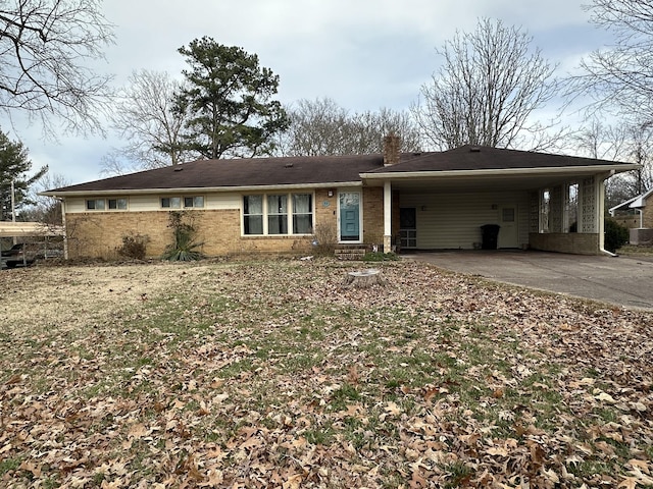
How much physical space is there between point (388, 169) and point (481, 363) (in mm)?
9275

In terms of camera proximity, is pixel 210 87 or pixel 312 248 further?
pixel 210 87

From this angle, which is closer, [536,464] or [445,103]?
[536,464]

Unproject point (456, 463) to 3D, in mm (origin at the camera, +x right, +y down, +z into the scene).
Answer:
(867, 1459, 2514)

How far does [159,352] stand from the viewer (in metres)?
4.72

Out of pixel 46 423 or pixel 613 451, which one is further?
pixel 46 423

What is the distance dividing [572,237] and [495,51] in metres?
16.2

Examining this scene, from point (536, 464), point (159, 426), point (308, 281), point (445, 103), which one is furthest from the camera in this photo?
point (445, 103)

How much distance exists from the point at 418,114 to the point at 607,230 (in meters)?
15.6

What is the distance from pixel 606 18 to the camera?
25.9 ft

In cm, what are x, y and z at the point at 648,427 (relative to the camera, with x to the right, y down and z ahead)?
(236, 134, 276)

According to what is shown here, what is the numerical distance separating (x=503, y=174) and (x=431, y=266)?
4.23 metres

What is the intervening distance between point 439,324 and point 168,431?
11.7 ft

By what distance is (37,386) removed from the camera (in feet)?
13.3

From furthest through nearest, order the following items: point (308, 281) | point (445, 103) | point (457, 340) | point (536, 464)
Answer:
point (445, 103), point (308, 281), point (457, 340), point (536, 464)

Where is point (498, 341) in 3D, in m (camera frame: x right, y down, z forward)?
(2.05, 1.16, 4.50)

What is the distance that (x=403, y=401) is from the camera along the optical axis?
3.29 meters

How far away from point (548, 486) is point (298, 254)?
1280 cm

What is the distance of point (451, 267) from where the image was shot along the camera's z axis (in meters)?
10.3

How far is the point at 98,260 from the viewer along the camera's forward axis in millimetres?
15445

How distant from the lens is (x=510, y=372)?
3729mm

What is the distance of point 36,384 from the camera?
4082 millimetres

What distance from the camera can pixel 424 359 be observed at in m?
4.10
